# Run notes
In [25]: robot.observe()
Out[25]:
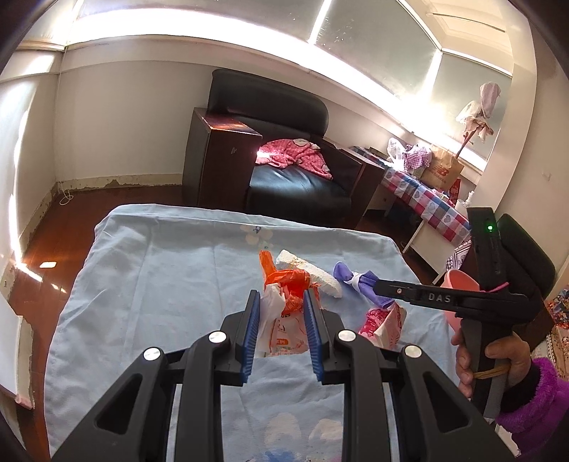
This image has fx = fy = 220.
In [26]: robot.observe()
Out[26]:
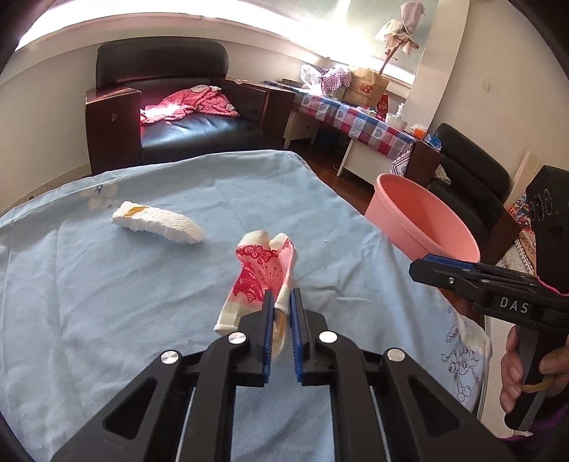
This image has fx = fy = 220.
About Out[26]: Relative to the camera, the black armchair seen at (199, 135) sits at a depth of 0.70 m.
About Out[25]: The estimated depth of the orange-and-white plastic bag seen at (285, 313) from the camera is 0.12 m.
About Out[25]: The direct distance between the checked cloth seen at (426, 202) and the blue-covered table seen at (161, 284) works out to 1.63 m.
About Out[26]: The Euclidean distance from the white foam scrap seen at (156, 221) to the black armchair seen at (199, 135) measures 0.69 m.
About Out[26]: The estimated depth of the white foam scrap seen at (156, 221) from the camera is 0.17 m.
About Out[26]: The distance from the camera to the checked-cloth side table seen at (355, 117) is 1.24 m.
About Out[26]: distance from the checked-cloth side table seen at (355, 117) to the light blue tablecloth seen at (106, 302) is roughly 1.55 m
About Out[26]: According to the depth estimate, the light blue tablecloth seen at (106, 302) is 0.12 m from the camera.
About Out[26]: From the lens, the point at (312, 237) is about 0.24 m away.
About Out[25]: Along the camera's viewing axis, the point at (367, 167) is 0.97 m out.
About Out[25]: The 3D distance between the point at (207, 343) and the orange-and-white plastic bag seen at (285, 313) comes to 0.06 m.
